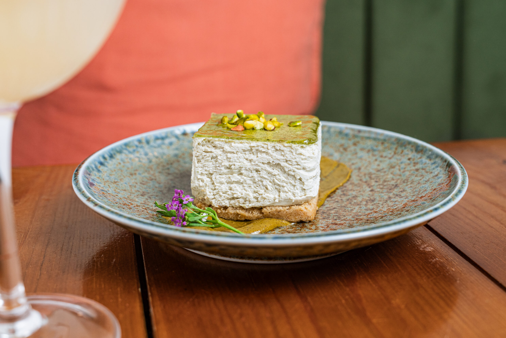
Let's figure out how wide the square dessert slice is. 0.069 meters
Which of the speckled glazed plate near column 336, row 228 and the biscuit crust base near column 266, row 211 is the physically bigger object? The speckled glazed plate
